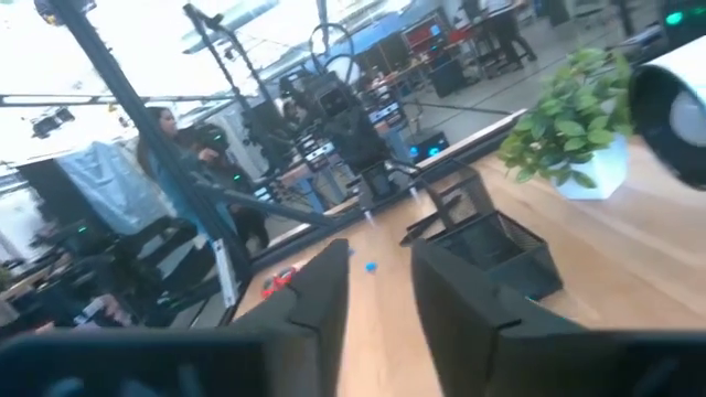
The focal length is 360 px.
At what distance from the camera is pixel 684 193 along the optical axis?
1.173ft

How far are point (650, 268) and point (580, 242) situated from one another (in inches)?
2.87

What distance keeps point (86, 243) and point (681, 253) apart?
1.00 m

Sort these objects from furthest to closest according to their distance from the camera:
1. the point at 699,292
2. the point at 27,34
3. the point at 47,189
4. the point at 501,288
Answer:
the point at 27,34 → the point at 47,189 → the point at 699,292 → the point at 501,288

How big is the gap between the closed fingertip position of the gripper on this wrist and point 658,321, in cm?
26.7

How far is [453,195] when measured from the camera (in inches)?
16.31

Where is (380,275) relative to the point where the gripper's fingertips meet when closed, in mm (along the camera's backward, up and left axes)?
(-410, -92, -30)

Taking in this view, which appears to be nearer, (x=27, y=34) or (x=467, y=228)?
(x=467, y=228)

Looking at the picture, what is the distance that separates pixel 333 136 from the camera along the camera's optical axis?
1.944ft

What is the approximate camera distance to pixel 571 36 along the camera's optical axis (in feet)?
13.58

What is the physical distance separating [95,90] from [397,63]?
3.20 m

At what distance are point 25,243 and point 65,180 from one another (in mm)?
505

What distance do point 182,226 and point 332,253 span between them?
104.2 cm

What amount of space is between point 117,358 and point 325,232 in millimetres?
751

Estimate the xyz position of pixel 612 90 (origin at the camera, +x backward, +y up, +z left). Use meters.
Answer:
(-0.355, 0.108, -0.261)

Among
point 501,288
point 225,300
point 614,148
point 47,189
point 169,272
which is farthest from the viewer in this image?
point 47,189

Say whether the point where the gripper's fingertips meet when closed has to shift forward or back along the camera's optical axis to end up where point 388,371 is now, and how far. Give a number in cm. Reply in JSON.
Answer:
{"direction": "forward", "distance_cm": 23.5}

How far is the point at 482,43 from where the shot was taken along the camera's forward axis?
14.480ft

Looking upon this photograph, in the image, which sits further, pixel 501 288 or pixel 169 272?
pixel 169 272

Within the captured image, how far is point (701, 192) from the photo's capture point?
0.35 metres

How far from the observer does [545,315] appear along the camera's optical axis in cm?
6.2

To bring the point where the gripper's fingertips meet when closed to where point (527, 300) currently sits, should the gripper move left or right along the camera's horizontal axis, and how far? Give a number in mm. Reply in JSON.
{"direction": "right", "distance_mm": 23}

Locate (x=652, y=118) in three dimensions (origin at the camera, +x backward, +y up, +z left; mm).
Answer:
(-302, 68, -256)

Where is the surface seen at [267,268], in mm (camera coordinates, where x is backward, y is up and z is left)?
(-799, -156, 189)

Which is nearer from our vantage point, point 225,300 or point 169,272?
point 225,300

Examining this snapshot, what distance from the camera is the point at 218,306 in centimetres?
74.1

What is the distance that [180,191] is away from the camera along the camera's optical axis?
73.2 centimetres
